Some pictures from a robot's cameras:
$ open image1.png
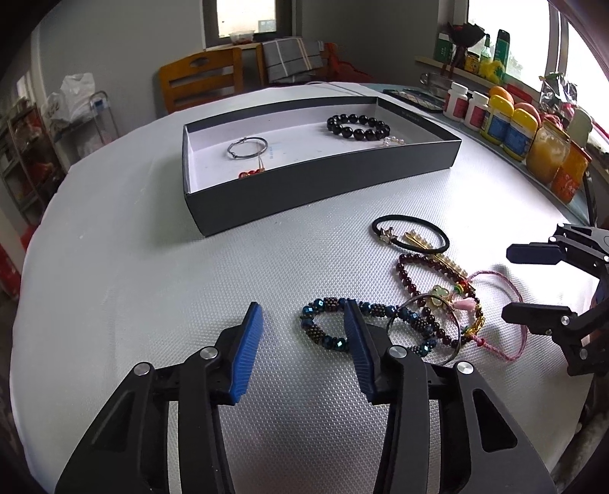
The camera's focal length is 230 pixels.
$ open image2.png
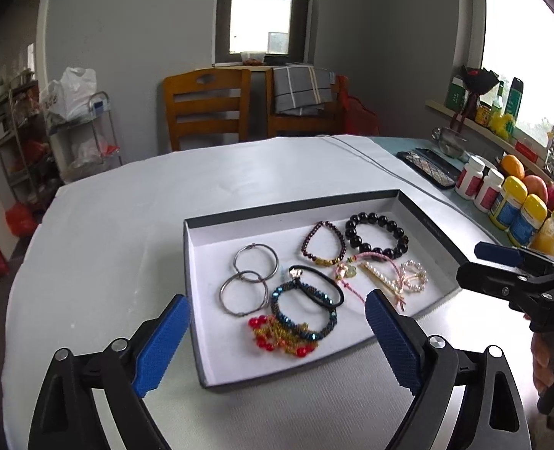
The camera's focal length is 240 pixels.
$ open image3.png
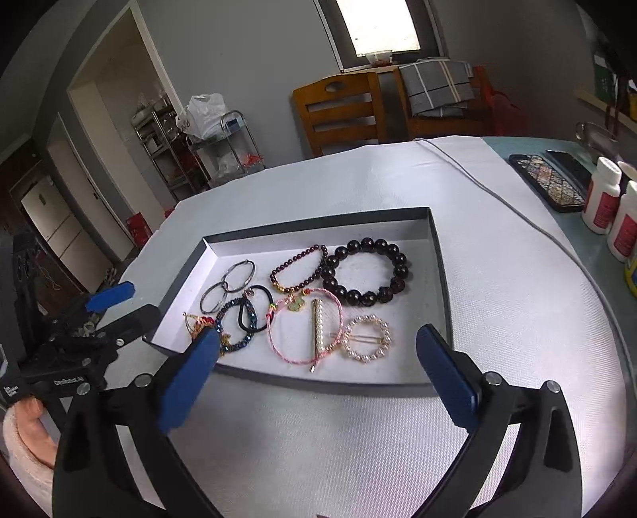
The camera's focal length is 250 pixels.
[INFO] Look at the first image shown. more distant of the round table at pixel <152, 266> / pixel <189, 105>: Pixel <189, 105>.
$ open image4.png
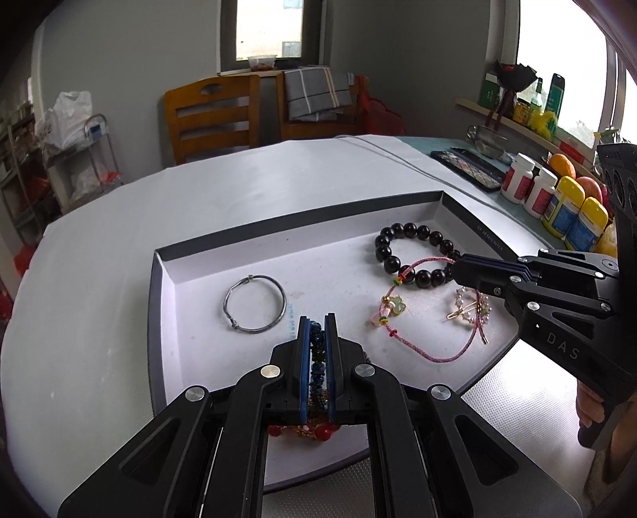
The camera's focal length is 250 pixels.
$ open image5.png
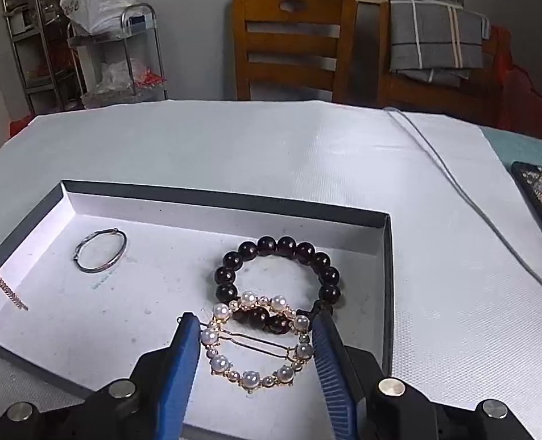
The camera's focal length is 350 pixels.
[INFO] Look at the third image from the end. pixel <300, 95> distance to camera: 96.6 cm.
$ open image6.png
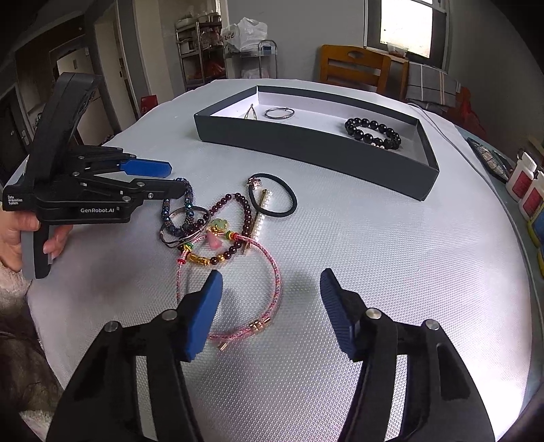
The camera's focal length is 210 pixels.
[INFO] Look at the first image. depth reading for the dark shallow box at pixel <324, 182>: 17.6 cm.
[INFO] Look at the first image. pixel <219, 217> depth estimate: 15.6 cm.
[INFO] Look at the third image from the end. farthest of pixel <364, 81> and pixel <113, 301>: Pixel <364, 81>.
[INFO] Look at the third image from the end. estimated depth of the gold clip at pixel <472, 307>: 18.1 cm.
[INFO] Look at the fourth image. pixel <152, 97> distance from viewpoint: 67.7 cm.
